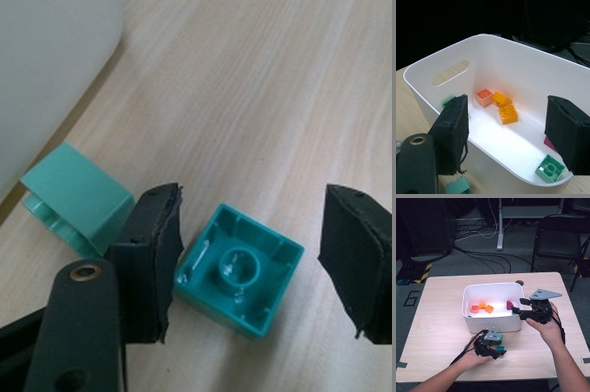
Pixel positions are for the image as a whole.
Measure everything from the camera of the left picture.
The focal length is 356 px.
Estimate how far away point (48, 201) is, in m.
0.108
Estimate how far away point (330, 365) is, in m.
0.122
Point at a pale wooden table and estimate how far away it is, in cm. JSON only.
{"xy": [366, 98], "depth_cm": 17.7}
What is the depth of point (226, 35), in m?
0.191
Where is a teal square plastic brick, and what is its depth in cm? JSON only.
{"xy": [241, 270], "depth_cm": 12.5}
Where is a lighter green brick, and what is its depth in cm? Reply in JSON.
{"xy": [75, 203], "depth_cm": 10.8}
